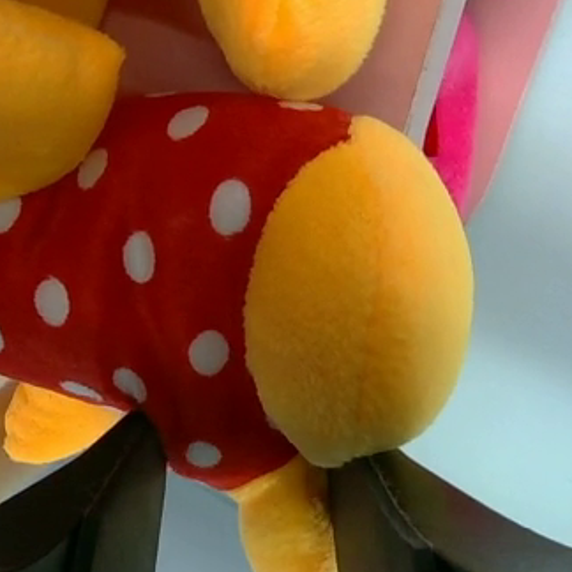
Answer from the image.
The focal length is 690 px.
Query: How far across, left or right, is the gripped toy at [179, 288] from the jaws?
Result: Left 1.1 cm.
